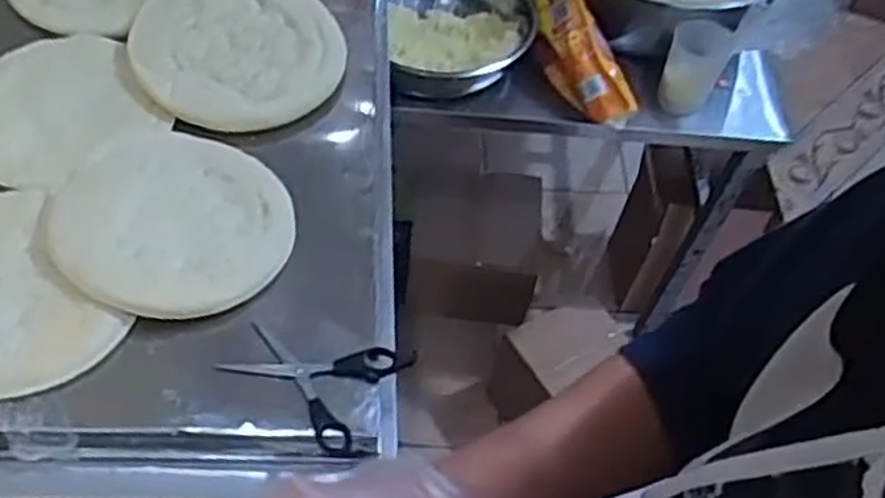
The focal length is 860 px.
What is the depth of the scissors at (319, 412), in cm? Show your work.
Edge pixels: (219, 364), (354, 453)
Real size across the view ≈ 12.6 cm
Apparent size = √((354 − 219)² + (453 − 364)²) = 162 px
Distance from the camera = focal length × real size ÷ apparent size = 860 × 12.6 ÷ 162 = 66.9 cm
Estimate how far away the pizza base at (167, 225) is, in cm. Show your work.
Edge pixels: (40, 230), (295, 230)
Real size across the view ≈ 21.6 cm
Apparent size = 295 − 40 = 255 px
Distance from the camera = focal length × real size ÷ apparent size = 860 × 21.6 ÷ 255 = 72.8 cm
